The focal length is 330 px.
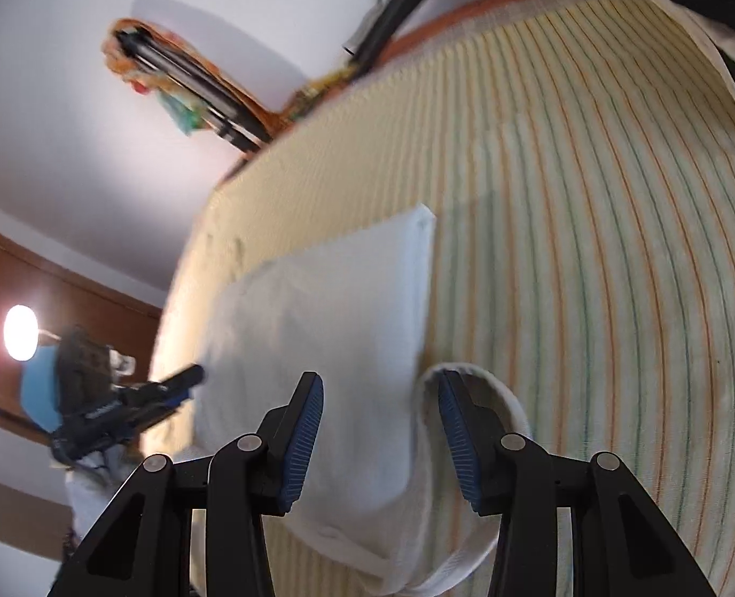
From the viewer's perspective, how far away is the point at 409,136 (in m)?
0.203

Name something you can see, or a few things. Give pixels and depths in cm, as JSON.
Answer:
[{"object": "banded hem", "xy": [414, 323], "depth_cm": 14.2}]

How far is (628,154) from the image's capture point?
0.096 meters

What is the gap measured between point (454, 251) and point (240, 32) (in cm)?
43.8

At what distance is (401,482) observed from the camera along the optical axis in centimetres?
12.1

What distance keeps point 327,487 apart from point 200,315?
300 mm

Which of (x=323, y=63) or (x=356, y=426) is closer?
(x=356, y=426)

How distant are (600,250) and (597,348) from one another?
3.7 cm

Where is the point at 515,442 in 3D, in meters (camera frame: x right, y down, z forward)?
(0.038, 0.038, 0.072)

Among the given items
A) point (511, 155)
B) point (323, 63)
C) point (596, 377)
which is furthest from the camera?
point (323, 63)

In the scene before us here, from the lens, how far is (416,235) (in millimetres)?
155

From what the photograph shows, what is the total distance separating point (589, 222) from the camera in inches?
4.10

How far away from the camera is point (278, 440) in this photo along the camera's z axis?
7.8cm

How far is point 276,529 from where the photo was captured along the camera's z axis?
16.3 centimetres

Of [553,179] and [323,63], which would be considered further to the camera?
[323,63]

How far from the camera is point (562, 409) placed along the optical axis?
9.2 centimetres

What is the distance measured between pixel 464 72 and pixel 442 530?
27.4cm

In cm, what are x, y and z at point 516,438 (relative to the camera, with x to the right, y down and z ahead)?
(3.9, 3.7, 7.4)
